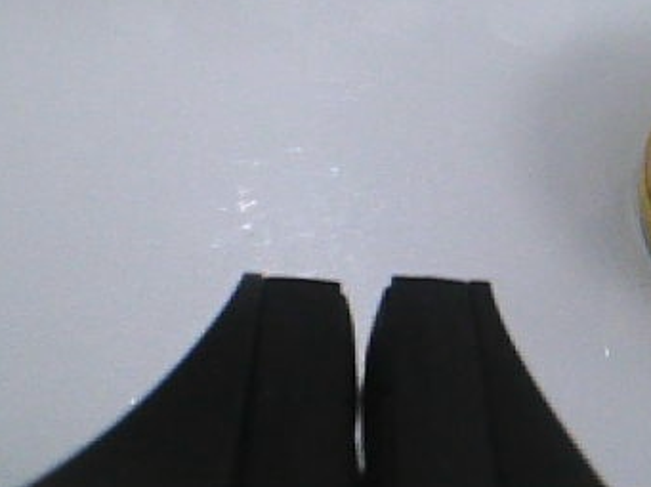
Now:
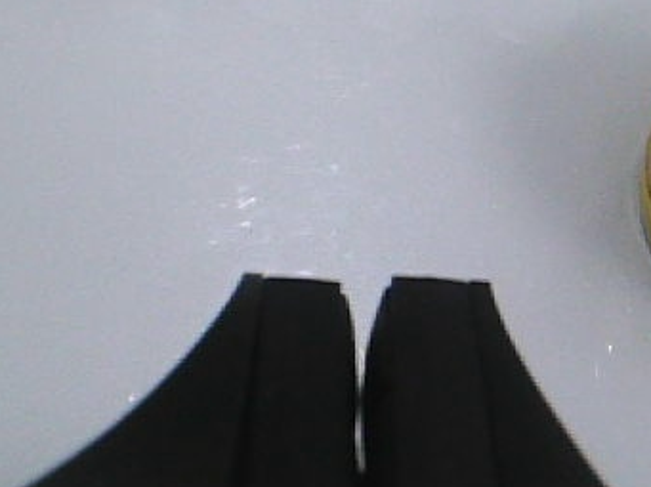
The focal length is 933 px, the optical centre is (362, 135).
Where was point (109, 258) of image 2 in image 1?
[110, 261]
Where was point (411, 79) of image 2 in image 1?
[410, 81]
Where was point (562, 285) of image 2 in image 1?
[561, 287]
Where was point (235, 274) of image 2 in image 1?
[235, 275]
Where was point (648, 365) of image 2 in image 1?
[647, 367]
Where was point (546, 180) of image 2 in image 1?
[546, 182]
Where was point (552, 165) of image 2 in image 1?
[551, 167]
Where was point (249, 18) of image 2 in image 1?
[249, 21]
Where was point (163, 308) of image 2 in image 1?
[163, 311]
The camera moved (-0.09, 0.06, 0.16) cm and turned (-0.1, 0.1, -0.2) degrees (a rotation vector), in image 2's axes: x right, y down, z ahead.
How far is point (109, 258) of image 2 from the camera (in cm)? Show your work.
In image 1: (110, 261)
Lens distortion: small
Corrected for the turn = (110, 261) rotated by (0.1, -0.1, 0.2) degrees = (108, 259)
Disparity in x = 108 - 109 = -1 px, too small to triangulate
Depth by eye ≈ 46.9 cm
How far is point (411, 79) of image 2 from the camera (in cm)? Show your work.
In image 1: (410, 81)
Lens distortion: small
Corrected for the turn = (410, 81) rotated by (0.1, -0.1, 0.2) degrees = (409, 80)
Disparity in x = 409 - 411 = -2 px, too small to triangulate
Depth by eye ≈ 55.8 cm
